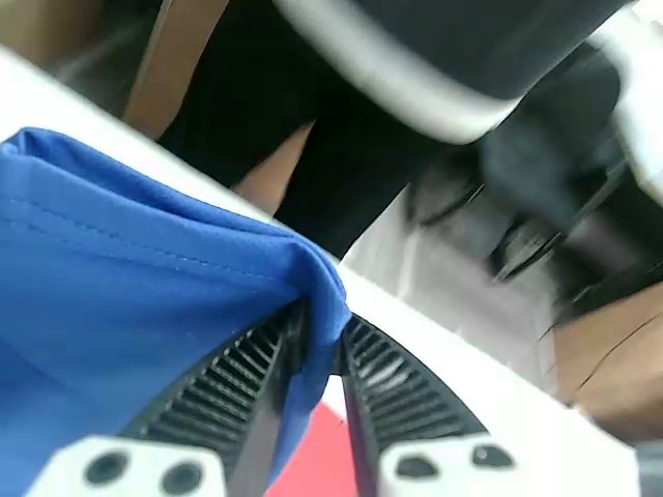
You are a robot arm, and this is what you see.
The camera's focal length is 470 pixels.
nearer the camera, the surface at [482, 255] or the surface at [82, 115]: The surface at [82, 115]
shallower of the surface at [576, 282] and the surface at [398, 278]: The surface at [398, 278]
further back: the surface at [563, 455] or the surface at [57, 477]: The surface at [563, 455]
